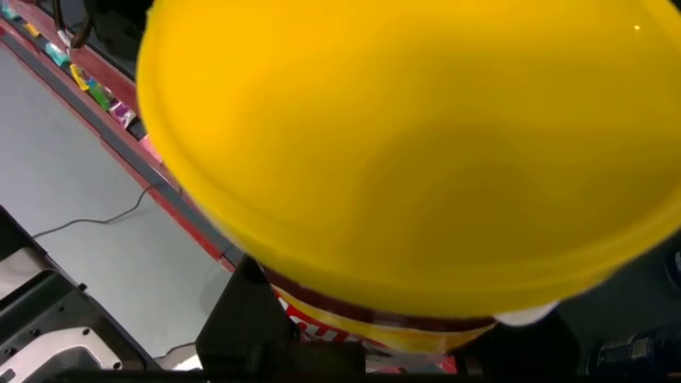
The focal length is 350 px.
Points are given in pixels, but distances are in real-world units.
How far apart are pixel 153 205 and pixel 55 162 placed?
488 mm

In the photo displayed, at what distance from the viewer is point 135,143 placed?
38.54 inches

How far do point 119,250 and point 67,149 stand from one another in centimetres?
55.4

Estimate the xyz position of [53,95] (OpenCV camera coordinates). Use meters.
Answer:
(-1.330, -0.456, 1.604)

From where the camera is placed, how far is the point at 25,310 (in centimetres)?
41.5

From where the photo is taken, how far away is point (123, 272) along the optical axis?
1292 millimetres

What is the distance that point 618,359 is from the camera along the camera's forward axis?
234 millimetres

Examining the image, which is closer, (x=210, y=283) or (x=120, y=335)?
(x=120, y=335)

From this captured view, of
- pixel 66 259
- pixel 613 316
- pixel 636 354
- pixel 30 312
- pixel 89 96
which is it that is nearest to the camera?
pixel 636 354

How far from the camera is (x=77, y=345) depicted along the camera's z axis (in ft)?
1.32

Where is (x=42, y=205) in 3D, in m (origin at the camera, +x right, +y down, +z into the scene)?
(-1.190, 0.049, 1.381)

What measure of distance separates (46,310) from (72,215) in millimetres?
1196

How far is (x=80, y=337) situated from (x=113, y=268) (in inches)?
41.37

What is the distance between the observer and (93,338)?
411 mm

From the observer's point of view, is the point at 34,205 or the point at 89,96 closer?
the point at 89,96

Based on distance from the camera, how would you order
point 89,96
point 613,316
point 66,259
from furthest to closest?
point 66,259 → point 89,96 → point 613,316

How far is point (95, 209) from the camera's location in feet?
4.59

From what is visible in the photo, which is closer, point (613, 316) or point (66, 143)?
point (613, 316)

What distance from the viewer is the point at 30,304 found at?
0.42 metres

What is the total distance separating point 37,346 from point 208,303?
2.837 feet

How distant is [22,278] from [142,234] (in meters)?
1.01

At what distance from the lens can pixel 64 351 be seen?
15.71 inches

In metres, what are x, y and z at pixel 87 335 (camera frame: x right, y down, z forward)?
(-0.300, 0.168, 0.412)
